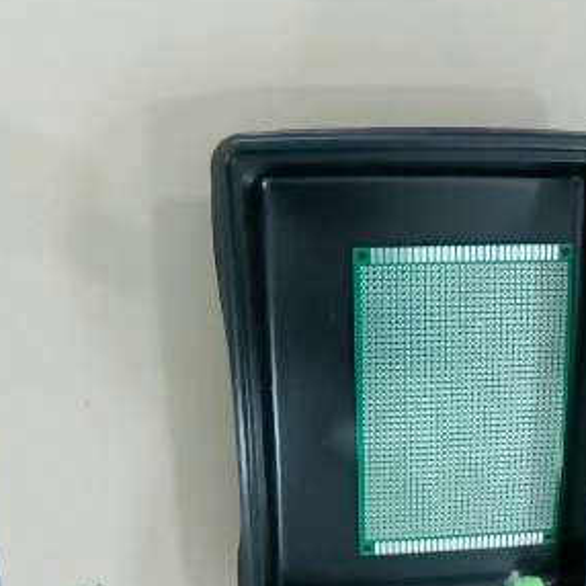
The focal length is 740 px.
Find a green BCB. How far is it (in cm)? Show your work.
Position in the image: (464, 396)
Edge pixels: (357, 401), (566, 398)
Size in the image = sqrt((566 - 357)^2 + (401 - 398)^2) = 209 px
Physical size: about 7.9 cm
Depth = focal length * physical size / size in the image = 740 * 7.9 / 209 = 28.0 cm
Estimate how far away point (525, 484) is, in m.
0.274
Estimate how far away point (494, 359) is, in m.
0.260
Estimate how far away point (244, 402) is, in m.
0.233
